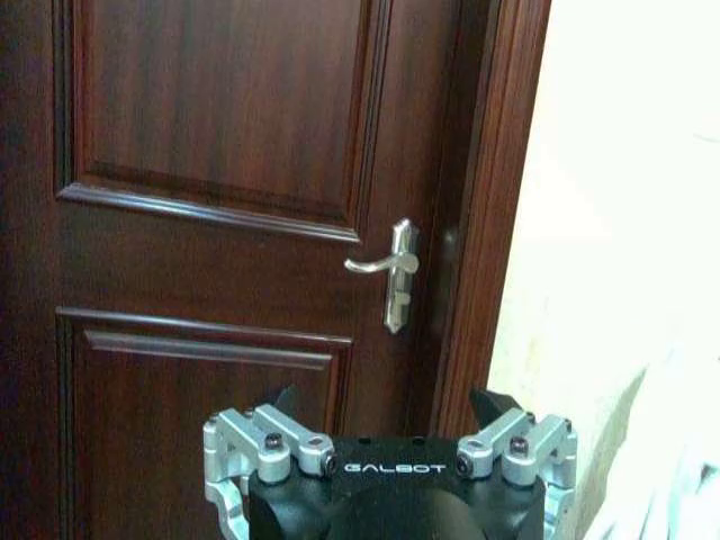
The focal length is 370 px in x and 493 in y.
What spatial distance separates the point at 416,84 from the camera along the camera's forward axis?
568mm

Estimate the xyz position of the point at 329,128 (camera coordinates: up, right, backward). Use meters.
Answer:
(0.168, -0.054, -0.557)

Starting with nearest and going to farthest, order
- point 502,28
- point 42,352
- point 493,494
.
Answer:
point 493,494
point 502,28
point 42,352

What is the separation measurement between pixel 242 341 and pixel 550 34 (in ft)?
1.85

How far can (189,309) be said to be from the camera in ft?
1.84

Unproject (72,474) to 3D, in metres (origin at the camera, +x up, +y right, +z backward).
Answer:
(-0.232, -0.457, -0.571)

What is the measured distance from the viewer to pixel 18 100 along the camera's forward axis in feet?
1.56

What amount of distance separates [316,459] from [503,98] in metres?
0.47

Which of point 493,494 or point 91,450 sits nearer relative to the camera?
point 493,494

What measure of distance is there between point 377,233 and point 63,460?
1.821 feet

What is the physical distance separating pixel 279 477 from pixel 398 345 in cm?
51.5

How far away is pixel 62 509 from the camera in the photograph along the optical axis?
57.8cm

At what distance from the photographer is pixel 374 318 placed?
615 mm

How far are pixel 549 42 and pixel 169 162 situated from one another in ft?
1.80

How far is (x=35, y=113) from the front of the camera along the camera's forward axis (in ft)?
1.58

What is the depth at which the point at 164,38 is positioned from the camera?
49.8cm

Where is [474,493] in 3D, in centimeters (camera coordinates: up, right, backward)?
(-5.2, 3.5, -11.7)

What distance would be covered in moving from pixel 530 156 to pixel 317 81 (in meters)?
0.32

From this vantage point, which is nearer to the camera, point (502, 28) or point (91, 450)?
point (502, 28)

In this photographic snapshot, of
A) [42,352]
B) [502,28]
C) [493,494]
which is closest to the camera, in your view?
[493,494]

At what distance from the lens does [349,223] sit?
0.58m

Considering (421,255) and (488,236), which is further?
(421,255)

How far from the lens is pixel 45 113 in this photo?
48.5 cm
